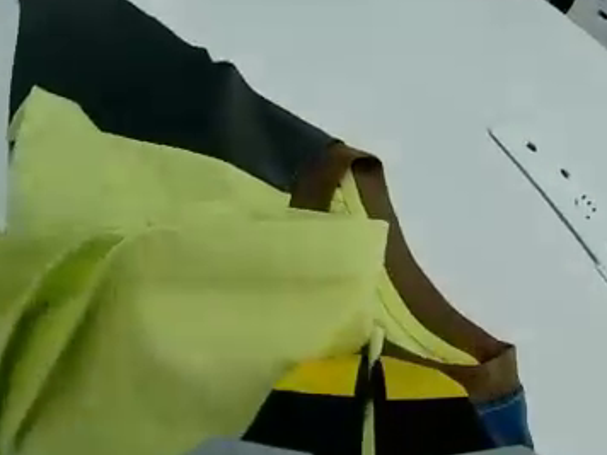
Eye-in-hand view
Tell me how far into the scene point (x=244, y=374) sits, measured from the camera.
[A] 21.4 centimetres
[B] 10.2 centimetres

[B] 10.2 centimetres

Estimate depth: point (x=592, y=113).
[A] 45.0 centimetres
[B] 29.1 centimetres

[B] 29.1 centimetres

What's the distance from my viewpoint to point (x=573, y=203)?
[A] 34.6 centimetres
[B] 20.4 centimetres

[B] 20.4 centimetres

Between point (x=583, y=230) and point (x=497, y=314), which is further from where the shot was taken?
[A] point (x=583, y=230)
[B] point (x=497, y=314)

[A] point (x=583, y=230)

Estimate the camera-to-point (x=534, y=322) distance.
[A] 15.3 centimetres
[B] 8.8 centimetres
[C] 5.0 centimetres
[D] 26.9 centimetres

[A] 15.3 centimetres

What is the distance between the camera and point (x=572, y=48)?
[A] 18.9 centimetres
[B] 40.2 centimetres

[B] 40.2 centimetres

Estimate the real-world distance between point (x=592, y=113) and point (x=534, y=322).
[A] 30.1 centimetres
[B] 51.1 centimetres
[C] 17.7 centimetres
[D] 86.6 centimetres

[A] 30.1 centimetres

